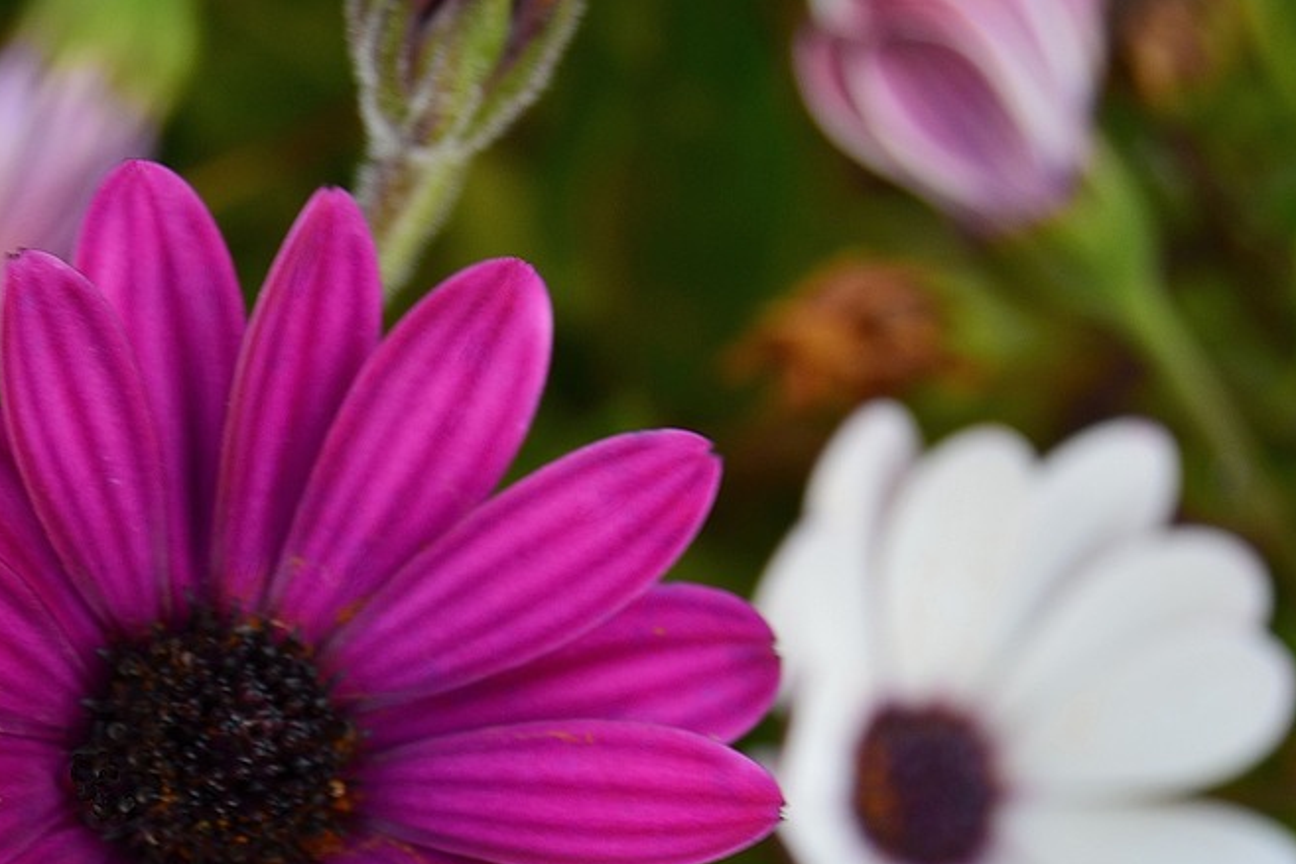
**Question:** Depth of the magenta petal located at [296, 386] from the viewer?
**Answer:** 0.165 m.

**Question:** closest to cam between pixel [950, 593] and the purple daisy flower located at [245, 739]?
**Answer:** The purple daisy flower located at [245, 739].

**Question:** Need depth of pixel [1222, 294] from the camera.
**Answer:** 0.267 m.

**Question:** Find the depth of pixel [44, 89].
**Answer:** 0.230 m.

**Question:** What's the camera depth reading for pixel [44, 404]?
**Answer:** 0.158 m.

